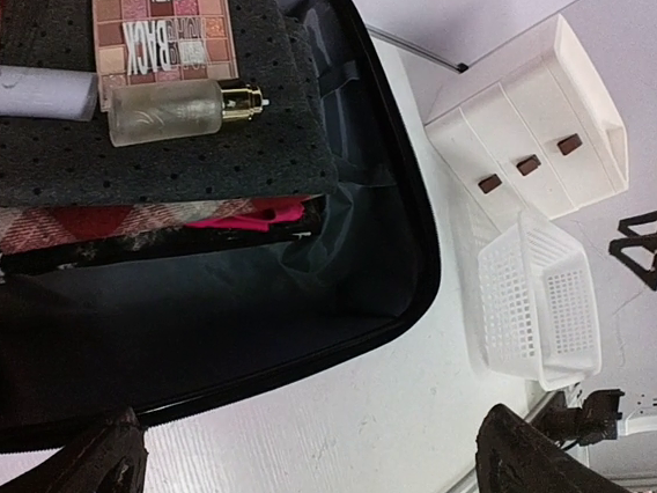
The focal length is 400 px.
distance from camera to the spot at (252, 123)? Tell me briefly.

Around 10.4 inches.

How far apart, point to point, are the spot at (303, 273) and the spot at (342, 75)? Tell me briefly.

That's roughly 7.8 inches.

I want to know how far the spot at (443, 326) is from the camera. Tell me briefly.

About 20.0 inches from the camera.

